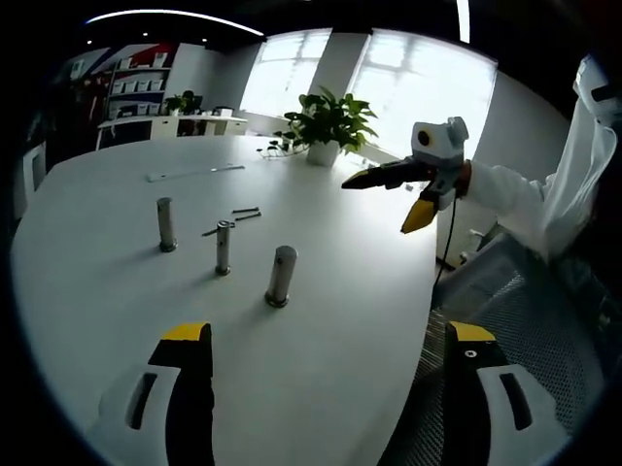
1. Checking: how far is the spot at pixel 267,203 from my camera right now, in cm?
39.8 cm.
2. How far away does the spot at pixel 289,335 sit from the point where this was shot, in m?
0.177 m.
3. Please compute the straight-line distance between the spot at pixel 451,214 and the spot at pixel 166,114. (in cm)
421.9 cm.
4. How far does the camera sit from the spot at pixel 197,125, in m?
2.909 m.
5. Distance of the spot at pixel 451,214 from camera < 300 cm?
Yep.
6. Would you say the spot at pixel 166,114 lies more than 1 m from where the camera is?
Yep.
